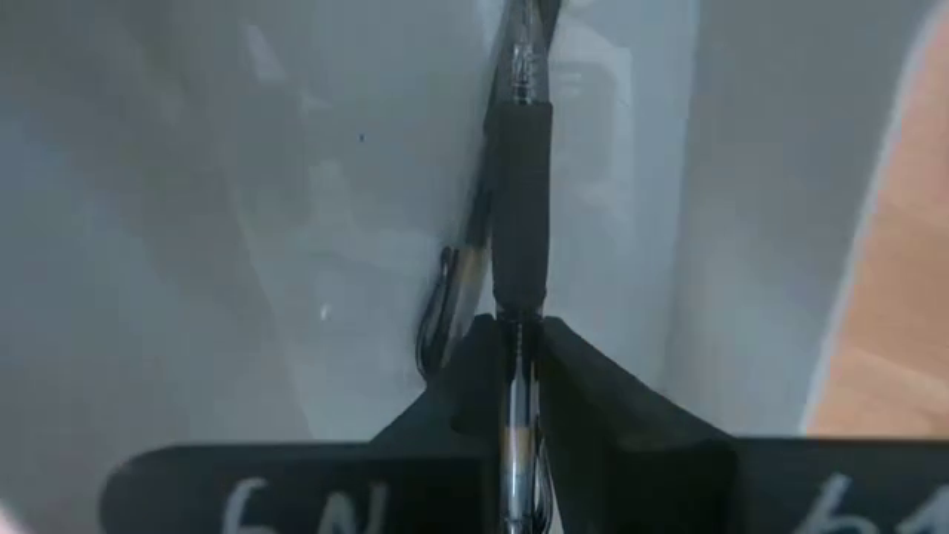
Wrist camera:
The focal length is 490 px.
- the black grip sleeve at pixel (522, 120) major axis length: 0.038 metres
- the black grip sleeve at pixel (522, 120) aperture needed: 0.011 metres
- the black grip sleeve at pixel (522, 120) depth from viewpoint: 0.085 metres
